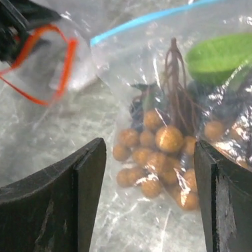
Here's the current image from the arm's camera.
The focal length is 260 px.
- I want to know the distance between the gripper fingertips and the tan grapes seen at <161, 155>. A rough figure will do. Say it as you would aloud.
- one hundred sixteen millimetres
